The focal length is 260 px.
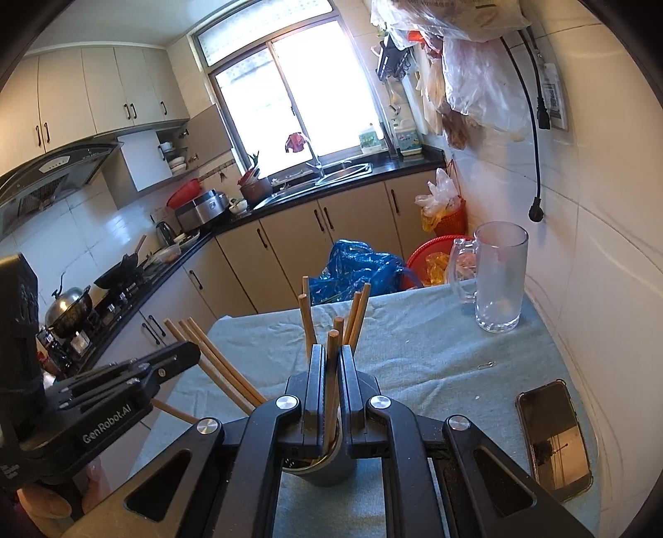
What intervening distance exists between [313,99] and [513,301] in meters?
1.857

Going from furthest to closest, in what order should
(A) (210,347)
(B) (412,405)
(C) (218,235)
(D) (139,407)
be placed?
(C) (218,235), (B) (412,405), (A) (210,347), (D) (139,407)

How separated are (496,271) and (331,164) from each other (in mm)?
1669

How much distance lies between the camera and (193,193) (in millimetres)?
1688

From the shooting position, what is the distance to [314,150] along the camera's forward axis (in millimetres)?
1633

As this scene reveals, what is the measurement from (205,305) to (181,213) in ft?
2.124

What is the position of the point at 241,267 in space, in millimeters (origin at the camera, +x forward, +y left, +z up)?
(1627, 570, 122)

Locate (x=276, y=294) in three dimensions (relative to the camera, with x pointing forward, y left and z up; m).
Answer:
(1.712, 0.343, -0.055)

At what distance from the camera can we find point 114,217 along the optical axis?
123.0 centimetres

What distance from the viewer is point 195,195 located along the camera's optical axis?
1.718 meters

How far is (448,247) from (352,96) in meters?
1.396

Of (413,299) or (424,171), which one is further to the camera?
(424,171)

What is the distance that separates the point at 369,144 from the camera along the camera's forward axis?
157.3 centimetres

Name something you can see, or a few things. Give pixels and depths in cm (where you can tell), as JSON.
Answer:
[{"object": "metal cup", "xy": [332, 472], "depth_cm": 20.5}, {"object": "glass mug", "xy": [499, 281]}, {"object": "phone", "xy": [552, 438]}]

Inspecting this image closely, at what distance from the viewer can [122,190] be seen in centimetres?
116.0

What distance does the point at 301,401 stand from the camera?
0.085 m

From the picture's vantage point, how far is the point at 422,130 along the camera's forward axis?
115.6cm

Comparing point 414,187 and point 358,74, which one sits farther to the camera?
point 358,74
